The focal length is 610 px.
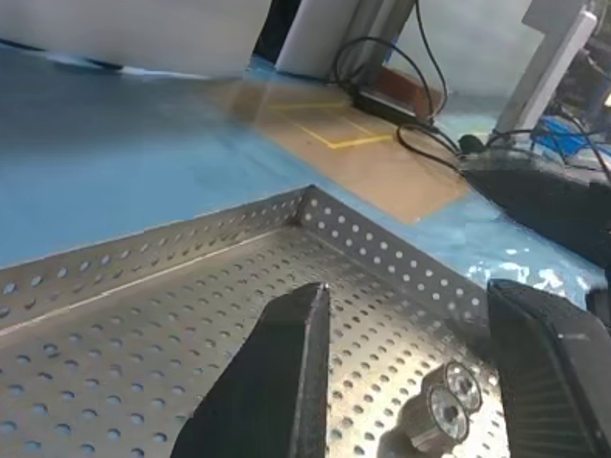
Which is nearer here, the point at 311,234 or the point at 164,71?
the point at 311,234

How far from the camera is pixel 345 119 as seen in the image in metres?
0.940

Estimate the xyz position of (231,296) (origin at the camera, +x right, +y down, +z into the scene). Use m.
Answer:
(-0.047, 0.043, 0.390)

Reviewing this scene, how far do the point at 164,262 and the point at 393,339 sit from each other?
16.3 cm

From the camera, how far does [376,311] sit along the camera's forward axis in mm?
447

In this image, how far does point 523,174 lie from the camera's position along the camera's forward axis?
0.776 ft

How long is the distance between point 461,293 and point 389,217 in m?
0.161

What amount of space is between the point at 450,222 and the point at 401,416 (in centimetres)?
38.5

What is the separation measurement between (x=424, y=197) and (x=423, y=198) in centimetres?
1.1

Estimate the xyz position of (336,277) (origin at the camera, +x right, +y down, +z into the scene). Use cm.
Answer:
(2.4, 3.8, 47.0)

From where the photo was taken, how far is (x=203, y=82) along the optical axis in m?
0.816

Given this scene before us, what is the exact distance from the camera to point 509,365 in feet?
0.281

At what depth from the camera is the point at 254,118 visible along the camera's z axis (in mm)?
762

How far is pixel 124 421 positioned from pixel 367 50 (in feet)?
3.201

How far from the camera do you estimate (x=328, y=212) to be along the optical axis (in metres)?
0.518

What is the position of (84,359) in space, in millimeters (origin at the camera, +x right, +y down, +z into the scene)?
(-105, 62, 294)

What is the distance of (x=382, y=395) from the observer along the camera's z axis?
36.0 centimetres

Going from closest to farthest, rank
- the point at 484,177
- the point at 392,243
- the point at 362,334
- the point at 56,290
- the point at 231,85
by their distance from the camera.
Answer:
the point at 484,177
the point at 56,290
the point at 362,334
the point at 392,243
the point at 231,85

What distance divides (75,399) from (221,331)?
10.1 cm

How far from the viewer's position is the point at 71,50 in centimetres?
66.7

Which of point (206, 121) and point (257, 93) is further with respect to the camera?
point (257, 93)

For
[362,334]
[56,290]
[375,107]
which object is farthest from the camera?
[375,107]

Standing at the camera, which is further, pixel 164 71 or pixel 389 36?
pixel 389 36
